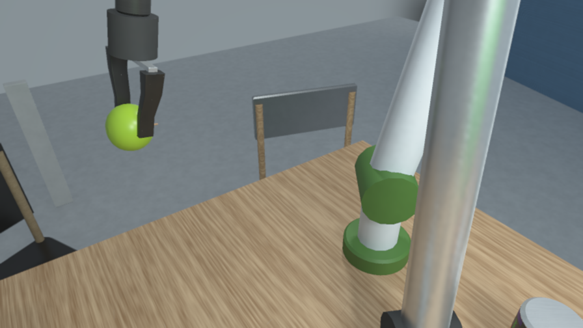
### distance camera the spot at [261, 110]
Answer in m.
1.462

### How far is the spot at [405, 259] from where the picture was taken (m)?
0.627

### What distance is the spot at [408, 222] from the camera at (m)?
0.733

